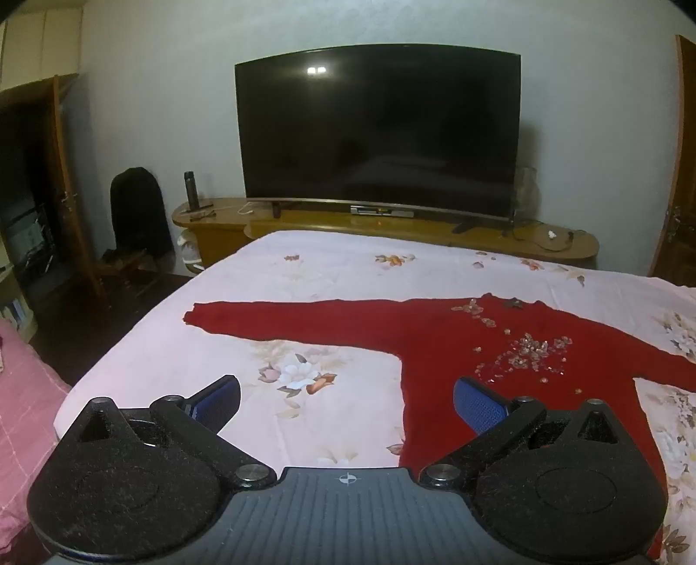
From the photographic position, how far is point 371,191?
130.5cm

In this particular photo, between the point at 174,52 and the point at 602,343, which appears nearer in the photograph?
the point at 602,343

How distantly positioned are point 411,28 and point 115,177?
225.8 cm

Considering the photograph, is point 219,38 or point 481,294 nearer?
point 481,294

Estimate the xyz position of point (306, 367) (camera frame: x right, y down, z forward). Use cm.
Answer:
(-6.6, 10.3, 49.2)

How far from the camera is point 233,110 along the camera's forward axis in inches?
59.49

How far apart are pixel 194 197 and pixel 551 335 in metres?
1.85

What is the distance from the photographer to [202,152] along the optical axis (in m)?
1.70

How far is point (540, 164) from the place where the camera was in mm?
1218

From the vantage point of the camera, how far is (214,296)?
2.159ft

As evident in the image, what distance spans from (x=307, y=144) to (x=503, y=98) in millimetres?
822

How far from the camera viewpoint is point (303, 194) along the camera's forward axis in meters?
1.40

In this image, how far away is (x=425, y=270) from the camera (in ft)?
2.51

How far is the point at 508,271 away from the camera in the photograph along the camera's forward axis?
771mm

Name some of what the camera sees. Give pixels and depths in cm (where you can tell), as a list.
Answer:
- red long-sleeved sweater [513, 347]: 51.5 cm
- wooden TV bench [391, 223]: 130.3 cm
- bottle [190, 188]: 165.8 cm
- pink floral sheet [304, 278]: 72.7 cm
- pink cloth [22, 390]
- large dark TV [378, 131]: 115.4 cm

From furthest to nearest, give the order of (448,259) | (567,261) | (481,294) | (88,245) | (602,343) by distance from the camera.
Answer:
(88,245), (567,261), (448,259), (481,294), (602,343)

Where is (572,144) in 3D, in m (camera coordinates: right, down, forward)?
(1.031, -0.718, 1.111)

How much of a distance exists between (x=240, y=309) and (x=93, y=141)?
269.1cm
